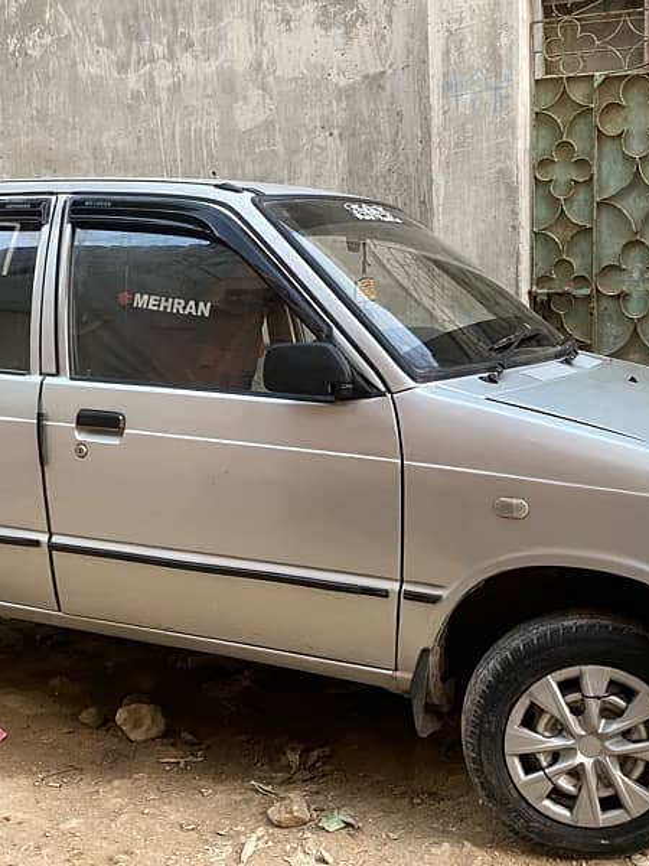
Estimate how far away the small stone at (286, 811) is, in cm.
332.0
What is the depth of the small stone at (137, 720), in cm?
396.7
